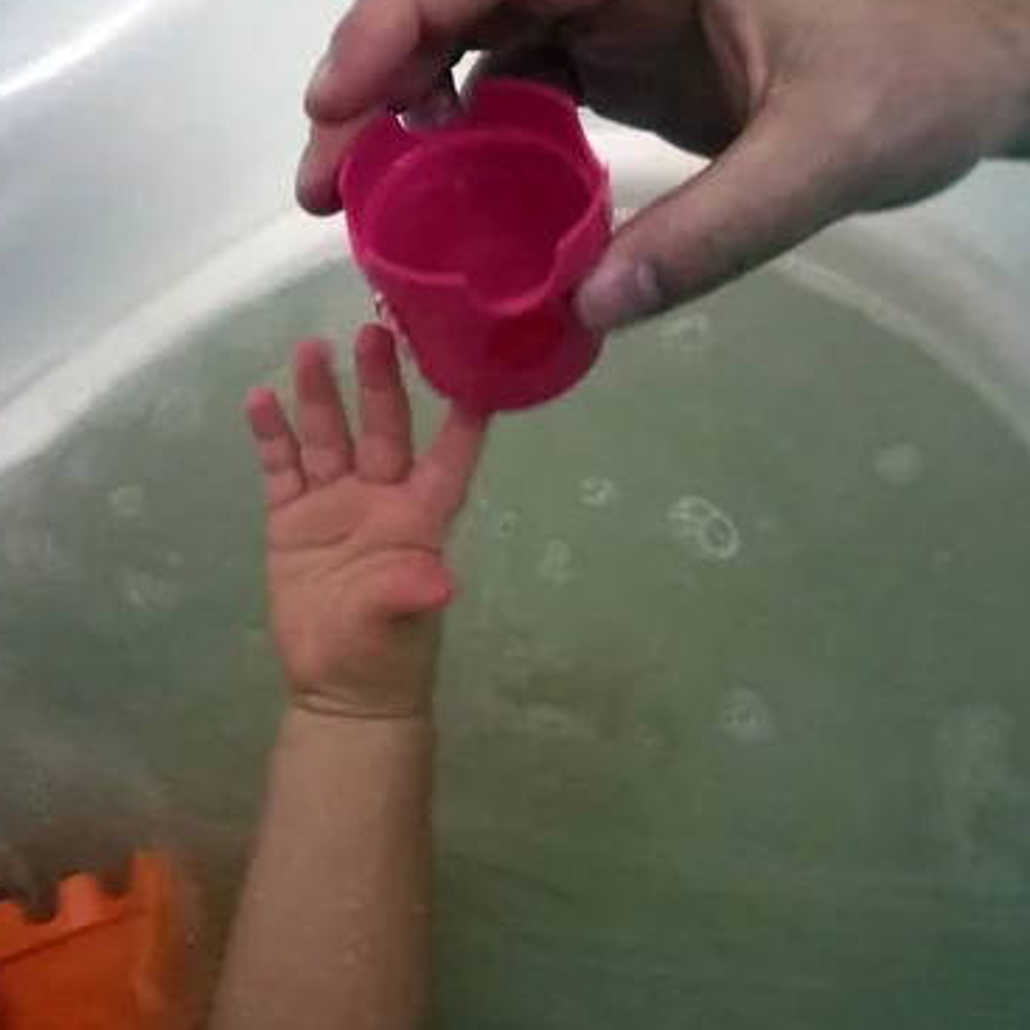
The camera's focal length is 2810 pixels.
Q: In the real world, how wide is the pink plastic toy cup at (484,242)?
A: 2.2 inches.
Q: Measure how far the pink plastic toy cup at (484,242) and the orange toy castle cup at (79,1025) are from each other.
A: 7.9 inches.
